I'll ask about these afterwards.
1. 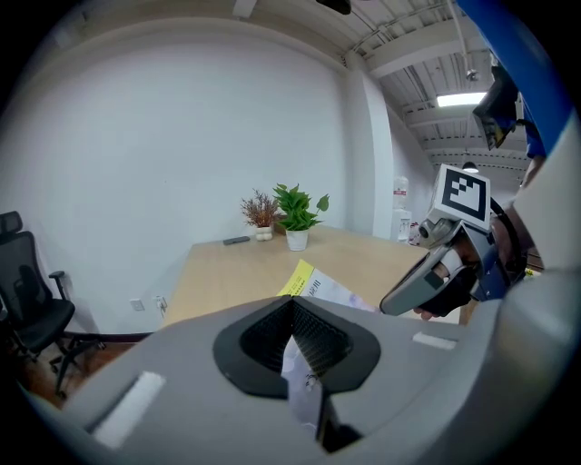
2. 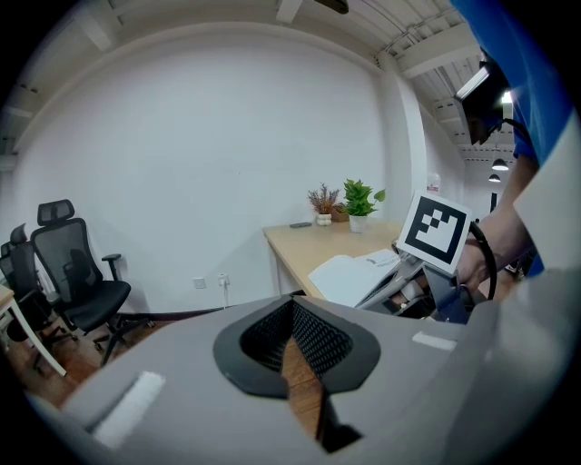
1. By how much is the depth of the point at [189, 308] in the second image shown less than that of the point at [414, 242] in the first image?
144.1 centimeters.
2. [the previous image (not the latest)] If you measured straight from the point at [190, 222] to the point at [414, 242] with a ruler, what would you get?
Around 369.5 centimeters.
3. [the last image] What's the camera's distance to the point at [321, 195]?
Around 89.7 centimeters.
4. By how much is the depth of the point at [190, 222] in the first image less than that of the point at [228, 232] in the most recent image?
19.0 centimeters.
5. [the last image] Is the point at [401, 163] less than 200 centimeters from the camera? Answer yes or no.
Yes.
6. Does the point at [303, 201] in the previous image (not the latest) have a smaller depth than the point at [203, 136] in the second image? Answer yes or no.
Yes.
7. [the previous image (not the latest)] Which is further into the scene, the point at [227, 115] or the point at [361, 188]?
The point at [361, 188].
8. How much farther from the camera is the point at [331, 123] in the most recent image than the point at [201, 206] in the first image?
24.4 centimeters.
